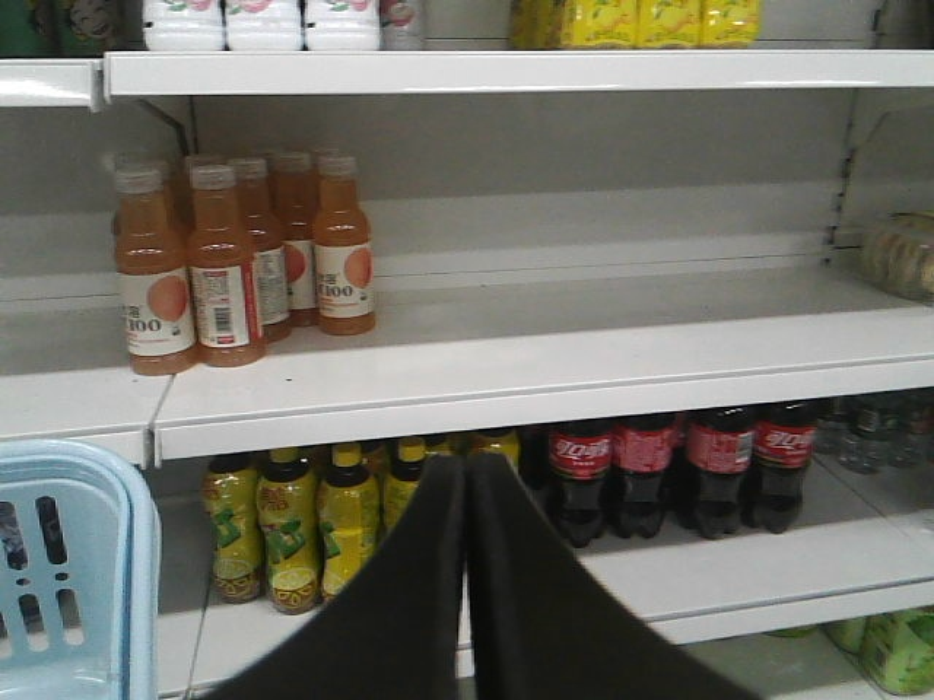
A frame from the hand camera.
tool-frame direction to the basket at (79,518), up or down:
down
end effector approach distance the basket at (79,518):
177 mm
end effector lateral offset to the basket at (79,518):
171 mm to the left
